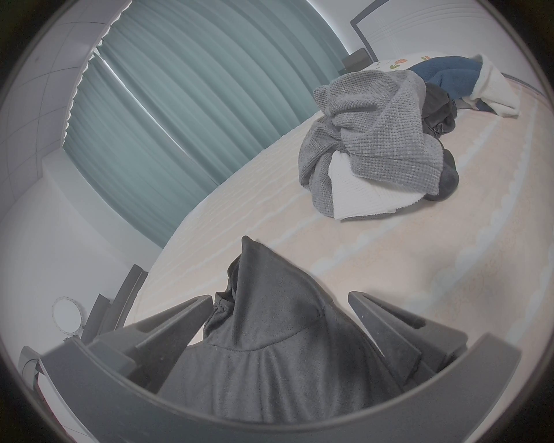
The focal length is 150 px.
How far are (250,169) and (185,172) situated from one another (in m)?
1.042

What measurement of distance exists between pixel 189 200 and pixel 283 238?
174.1cm

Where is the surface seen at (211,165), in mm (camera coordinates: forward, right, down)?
(1364, -649, -556)

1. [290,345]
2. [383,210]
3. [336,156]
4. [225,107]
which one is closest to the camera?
[290,345]

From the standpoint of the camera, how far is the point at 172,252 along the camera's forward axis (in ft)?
2.334

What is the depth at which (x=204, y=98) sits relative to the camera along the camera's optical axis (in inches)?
38.11

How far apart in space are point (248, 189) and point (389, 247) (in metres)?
0.460

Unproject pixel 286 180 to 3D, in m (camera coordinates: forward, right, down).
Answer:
(0.360, 0.024, -0.101)

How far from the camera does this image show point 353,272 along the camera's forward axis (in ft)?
0.410

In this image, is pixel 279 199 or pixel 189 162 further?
pixel 189 162

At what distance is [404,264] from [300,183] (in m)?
0.211

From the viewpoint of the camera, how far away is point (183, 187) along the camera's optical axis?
4.880 ft

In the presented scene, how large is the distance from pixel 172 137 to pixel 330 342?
1.733m

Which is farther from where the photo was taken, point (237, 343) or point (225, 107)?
point (225, 107)

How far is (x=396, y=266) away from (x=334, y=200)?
9.5 centimetres

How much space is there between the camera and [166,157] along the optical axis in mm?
1256

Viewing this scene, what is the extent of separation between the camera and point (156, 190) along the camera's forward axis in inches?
58.17

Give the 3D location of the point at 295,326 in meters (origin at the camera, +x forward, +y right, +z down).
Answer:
(0.113, 0.016, 0.091)

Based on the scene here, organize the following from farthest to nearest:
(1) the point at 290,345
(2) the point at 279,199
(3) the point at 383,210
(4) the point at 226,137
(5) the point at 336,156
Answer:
(4) the point at 226,137, (2) the point at 279,199, (5) the point at 336,156, (3) the point at 383,210, (1) the point at 290,345

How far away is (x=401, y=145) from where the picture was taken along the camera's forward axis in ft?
0.289

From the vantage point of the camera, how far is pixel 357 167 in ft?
0.410

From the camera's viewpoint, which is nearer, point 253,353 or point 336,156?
point 253,353

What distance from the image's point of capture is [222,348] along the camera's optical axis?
0.134m
